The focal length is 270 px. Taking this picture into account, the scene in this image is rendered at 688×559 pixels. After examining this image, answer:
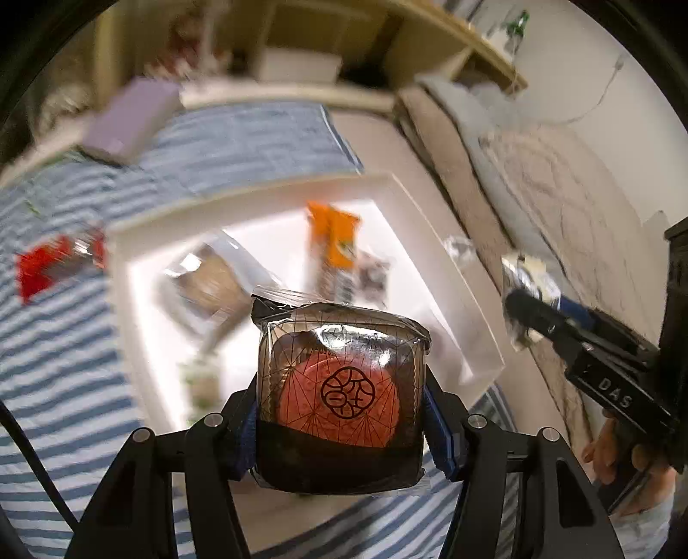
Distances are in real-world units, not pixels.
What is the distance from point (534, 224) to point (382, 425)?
0.448 m

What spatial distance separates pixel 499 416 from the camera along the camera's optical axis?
11.14 inches

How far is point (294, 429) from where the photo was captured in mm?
84

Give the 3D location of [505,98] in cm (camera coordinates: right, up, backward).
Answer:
(41.9, 52.7, -46.5)

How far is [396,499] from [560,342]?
0.189 meters

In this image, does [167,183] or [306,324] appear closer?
[306,324]

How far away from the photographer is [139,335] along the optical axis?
0.170 metres

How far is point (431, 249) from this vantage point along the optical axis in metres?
0.305

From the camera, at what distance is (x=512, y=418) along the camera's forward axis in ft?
1.009

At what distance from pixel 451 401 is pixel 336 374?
0.042m

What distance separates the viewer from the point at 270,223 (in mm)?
262

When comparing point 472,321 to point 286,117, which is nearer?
point 472,321

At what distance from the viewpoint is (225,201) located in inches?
8.37

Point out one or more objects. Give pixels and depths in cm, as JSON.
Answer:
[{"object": "dark-wrapped pastry", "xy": [340, 391], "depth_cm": 8.8}]

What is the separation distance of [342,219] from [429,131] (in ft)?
1.028

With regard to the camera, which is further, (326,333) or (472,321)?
(472,321)

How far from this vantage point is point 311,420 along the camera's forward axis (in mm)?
85

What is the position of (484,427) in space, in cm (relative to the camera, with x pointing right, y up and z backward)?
(4.4, -3.9, -7.0)
